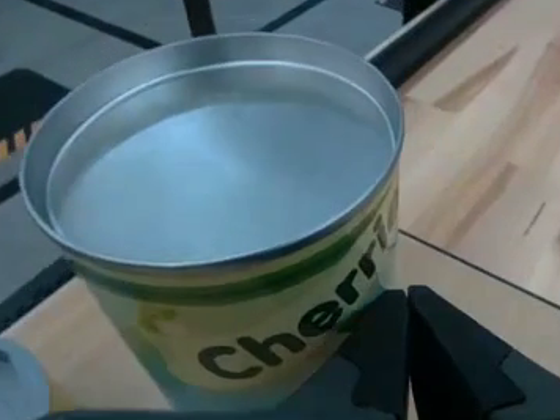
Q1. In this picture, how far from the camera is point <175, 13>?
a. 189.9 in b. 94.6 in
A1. b.

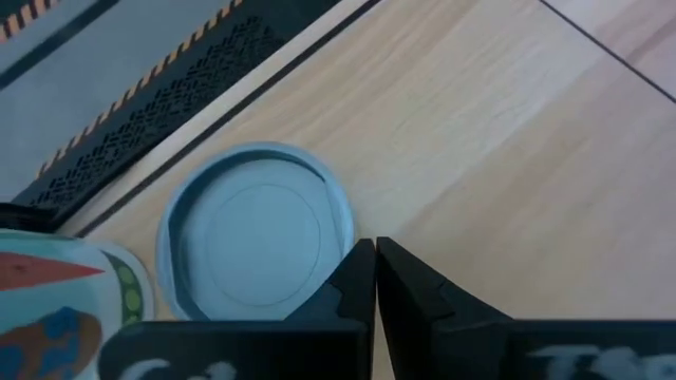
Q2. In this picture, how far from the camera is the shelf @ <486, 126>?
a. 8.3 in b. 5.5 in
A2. b.

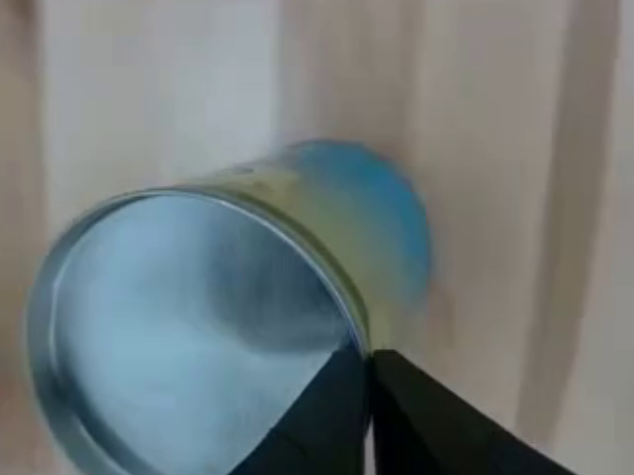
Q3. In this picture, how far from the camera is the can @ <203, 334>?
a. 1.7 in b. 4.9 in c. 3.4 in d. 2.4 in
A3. b.

